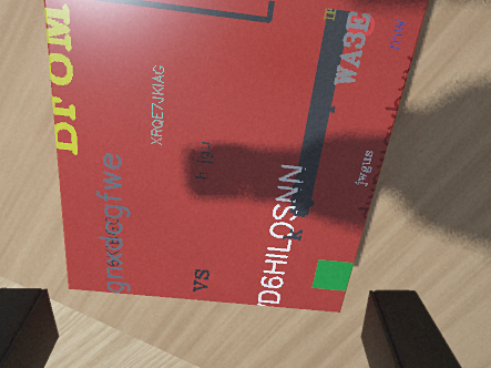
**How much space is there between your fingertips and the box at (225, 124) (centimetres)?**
roughly 8.0 centimetres

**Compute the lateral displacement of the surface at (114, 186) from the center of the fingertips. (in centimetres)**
left 4.1 centimetres

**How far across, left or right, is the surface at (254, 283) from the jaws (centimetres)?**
right 0.9 centimetres

